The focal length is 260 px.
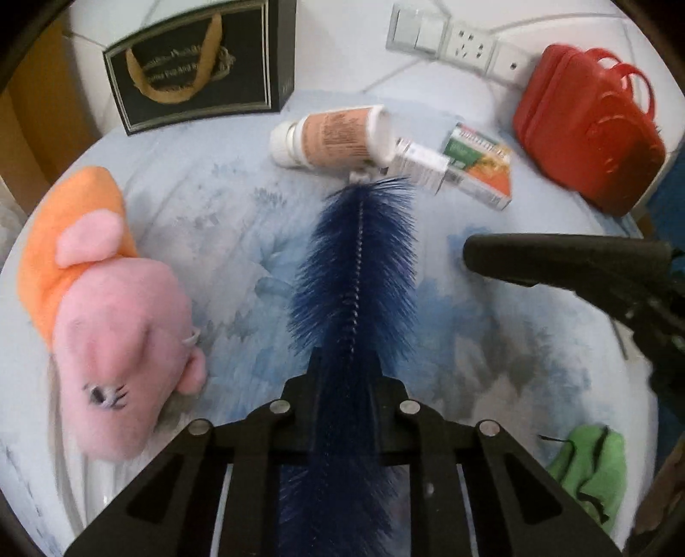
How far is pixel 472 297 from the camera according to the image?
174 millimetres

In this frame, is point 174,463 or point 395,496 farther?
point 395,496

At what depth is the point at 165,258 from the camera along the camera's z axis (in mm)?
167

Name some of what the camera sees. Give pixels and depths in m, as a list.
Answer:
- blue feather (355, 274): 0.133 m
- pill bottle (332, 136): 0.170 m

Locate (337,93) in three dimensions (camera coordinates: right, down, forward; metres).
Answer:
(-0.007, -0.313, 0.334)

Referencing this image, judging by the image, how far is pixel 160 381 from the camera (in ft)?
0.31

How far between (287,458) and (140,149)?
40.1 cm

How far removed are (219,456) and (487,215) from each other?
0.27 m

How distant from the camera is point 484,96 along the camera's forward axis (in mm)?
304

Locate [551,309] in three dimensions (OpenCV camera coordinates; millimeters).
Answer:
(183, 17, 176)

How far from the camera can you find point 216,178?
0.21 metres

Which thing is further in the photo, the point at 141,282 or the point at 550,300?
the point at 550,300

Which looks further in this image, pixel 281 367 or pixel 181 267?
pixel 181 267

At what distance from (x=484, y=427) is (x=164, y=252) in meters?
0.22

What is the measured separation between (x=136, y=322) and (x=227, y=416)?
0.235ft

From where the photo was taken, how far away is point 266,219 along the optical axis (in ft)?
0.63

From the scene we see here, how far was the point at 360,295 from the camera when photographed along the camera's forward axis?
0.416ft

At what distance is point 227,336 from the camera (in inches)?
5.75
